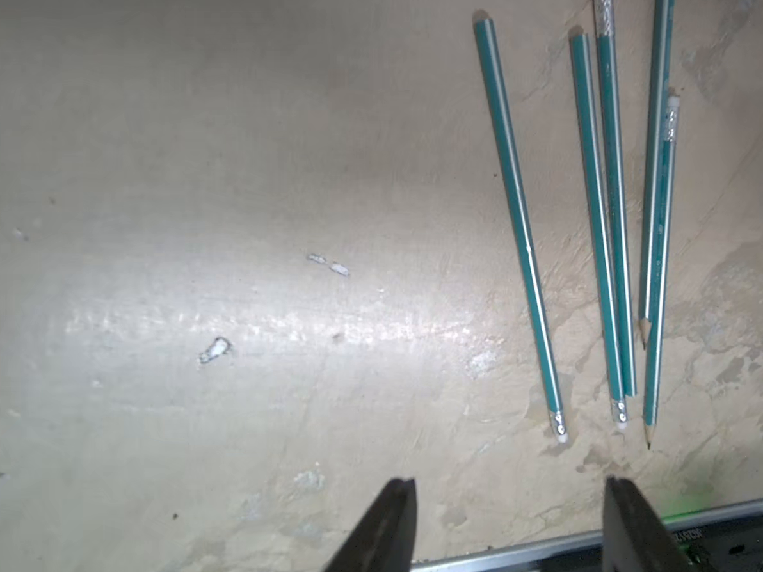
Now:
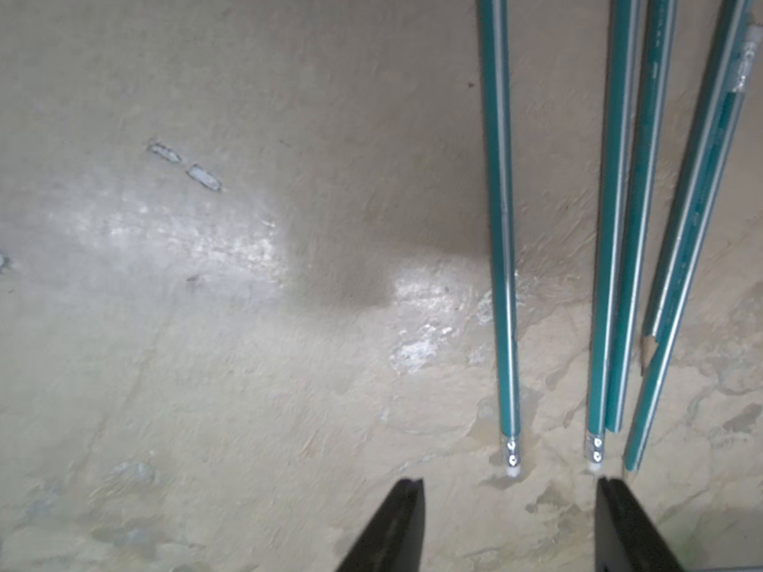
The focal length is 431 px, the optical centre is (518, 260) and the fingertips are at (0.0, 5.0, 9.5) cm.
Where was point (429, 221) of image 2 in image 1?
[480, 267]
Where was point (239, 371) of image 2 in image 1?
[368, 394]
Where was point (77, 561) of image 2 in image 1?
[271, 553]
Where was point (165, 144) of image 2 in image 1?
[316, 253]
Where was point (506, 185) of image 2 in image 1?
[527, 233]
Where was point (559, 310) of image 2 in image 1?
[576, 312]
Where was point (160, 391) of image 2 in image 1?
[320, 417]
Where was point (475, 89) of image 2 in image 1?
[498, 176]
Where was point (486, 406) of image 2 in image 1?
[535, 392]
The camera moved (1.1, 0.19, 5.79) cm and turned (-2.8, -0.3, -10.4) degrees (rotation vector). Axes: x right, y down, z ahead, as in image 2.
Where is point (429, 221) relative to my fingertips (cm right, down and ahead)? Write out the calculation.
In image 1: (480, 267)
Lens distortion: small
Without the rotation = (480, 267) rotated by (2.8, 0.3, 10.4) degrees = (484, 239)
Shift in x = 484 - 429 = 55 px
Pixels from centre = 484 - 518 = -34 px
Depth = (focal length × move right - pixels from centre × move ahead) / shift = (431 × 1.1 - (-34) × 5.79) / 55 = (474.1 - (-196.86)) / 55 = 670.96 / 55 = 12.2 cm
Right of the camera = (x - centre x) × depth / focal length = (429 - 518) × 12.2 / 431 = -2.5 cm
Down from the camera = (y - centre y) × depth / focal length = (221 - 260) × 12.2 / 431 = -1.1 cm
Offset = (right, down, depth) - fingertips = (-2.5, -1.1, 12.2) - (0.0, 5.0, 9.5) = (-2.5, -6.1, 2.7) cm
If I closed now, would that point be between the fingertips? no
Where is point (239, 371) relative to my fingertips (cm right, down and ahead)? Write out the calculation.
In image 1: (368, 394)
Lens distortion: small
Without the rotation = (368, 394) rotated by (2.8, 0.3, 10.4) degrees = (353, 343)
Shift in x = 353 - 239 = 114 px
Pixels from centre = 353 - 518 = -165 px
Depth = (focal length × move right - pixels from centre × move ahead) / shift = (431 × 1.1 - (-165) × 5.79) / 114 = (474.1 - (-955.35)) / 114 = 1429.45 / 114 = 12.5 cm
Right of the camera ≈ -8.1 cm
Down from the camera ≈ 3.0 cm
Offset = (right, down, depth) - fingertips = (-8.1, 3.0, 12.5) - (0.0, 5.0, 9.5) = (-8.1, -2.0, 3.0) cm
If I closed now, would that point be between the fingertips? no
